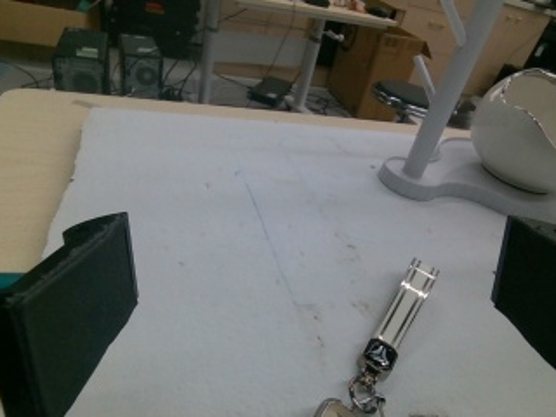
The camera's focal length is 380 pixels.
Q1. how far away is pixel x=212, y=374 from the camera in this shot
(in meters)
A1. around 0.177m

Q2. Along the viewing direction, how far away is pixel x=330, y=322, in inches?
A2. around 8.5in

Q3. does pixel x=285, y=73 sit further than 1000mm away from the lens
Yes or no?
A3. yes

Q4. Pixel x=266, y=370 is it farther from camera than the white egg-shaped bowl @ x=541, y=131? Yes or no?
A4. no

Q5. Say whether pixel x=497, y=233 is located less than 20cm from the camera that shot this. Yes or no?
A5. no

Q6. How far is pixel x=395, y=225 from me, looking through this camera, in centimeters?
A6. around 31.4cm

